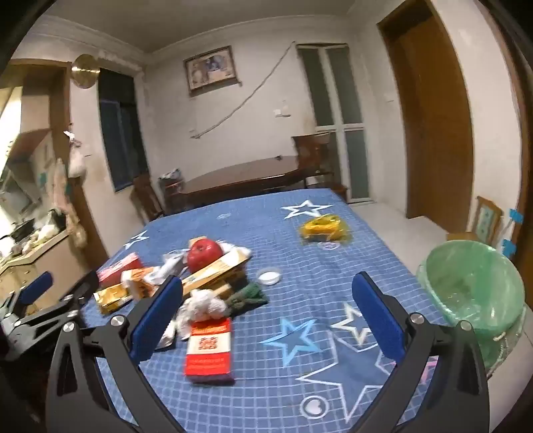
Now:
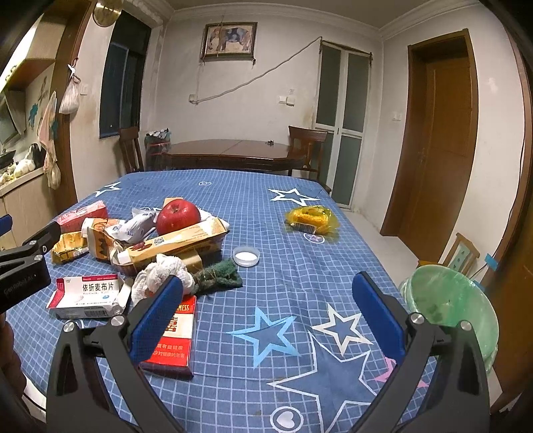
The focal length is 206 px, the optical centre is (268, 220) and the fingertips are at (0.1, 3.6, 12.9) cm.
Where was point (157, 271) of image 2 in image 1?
[194, 304]
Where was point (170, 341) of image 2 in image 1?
[213, 356]
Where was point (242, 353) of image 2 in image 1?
[273, 357]
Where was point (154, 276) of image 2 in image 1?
[192, 308]
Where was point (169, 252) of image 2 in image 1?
[202, 286]
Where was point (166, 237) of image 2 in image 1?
[197, 275]
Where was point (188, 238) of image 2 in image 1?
[216, 271]
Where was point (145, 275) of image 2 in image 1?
[185, 309]
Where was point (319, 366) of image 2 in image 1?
[340, 358]
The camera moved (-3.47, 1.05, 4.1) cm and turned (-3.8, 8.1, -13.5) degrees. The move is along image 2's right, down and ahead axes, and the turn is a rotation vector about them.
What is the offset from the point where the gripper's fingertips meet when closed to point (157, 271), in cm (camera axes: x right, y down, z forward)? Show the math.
Match in image 1: (194, 304)
Lens distortion: too large to triangulate
Depth by eye ≈ 19.3 cm
Right of the camera ≈ -11.9 cm
Down from the camera ≈ 5.5 cm
From the fingertips = (right, down, depth) - fingertips = (-11.9, 5.5, 19.3) - (0.1, 3.6, 12.9) = (-12.0, 1.9, 6.4) cm
Between the fingers? no
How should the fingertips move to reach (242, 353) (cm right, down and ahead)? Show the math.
Match in image 1: (273, 357)
Lens distortion: noticeable, but triangulation still works here
With the camera's turn undone = (273, 357) rotated by (3.8, -8.1, 13.5) degrees = (214, 334)
Parallax in x = 214 - 242 = -28 px
Pixels from centre = 214 - 268 = -54 px
Depth = (focal length × move right - pixels from centre × move ahead) / parallax = (206 × (-3.47) - (-54) × 4.1) / (-28) = (-714.82 - (-221.4)) / (-28) = -493.42 / (-28) = 17.6 cm
Right of the camera ≈ -2.7 cm
Down from the camera ≈ 13.5 cm
From the fingertips = (right, down, depth) - fingertips = (-2.7, 13.5, 17.6) - (0.1, 3.6, 12.9) = (-2.8, 9.9, 4.7) cm
Between the fingers? no
